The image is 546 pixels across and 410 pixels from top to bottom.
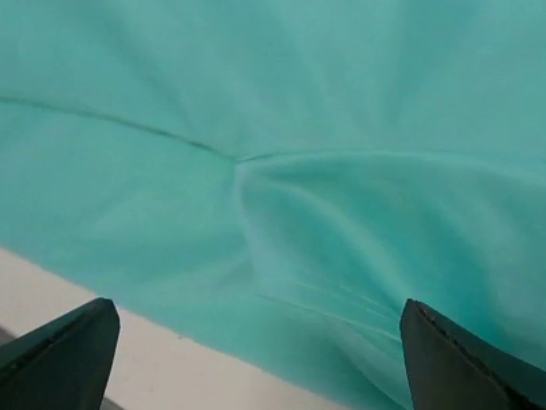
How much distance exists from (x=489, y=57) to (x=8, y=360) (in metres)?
0.198

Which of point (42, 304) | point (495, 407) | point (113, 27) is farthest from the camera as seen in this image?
point (42, 304)

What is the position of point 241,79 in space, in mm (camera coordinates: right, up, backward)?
(-16, 63, -276)

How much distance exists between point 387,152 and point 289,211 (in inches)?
2.20

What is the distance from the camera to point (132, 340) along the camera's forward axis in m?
0.330

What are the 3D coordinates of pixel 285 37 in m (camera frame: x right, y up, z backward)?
(0.006, 0.080, -0.262)

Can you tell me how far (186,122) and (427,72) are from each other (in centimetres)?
13.2

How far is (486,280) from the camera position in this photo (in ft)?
0.706

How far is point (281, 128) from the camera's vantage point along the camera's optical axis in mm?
265

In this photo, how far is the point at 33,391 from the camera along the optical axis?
0.097 m

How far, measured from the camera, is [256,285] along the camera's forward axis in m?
0.277

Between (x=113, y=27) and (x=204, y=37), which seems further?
(x=113, y=27)

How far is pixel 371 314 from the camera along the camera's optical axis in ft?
0.790

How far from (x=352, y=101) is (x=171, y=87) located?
10.9 cm

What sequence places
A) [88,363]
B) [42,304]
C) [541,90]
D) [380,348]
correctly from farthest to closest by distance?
[42,304], [380,348], [541,90], [88,363]

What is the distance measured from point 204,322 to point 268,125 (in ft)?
0.379

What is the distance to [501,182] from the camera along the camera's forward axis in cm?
21.0

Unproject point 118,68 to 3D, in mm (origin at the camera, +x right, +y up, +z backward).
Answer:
(-91, 80, -323)

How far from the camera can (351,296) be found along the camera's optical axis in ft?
0.810

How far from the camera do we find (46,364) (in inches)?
4.05

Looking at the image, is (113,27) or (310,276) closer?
(310,276)

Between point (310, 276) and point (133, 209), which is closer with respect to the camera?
point (310, 276)

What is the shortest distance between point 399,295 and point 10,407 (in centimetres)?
17.8
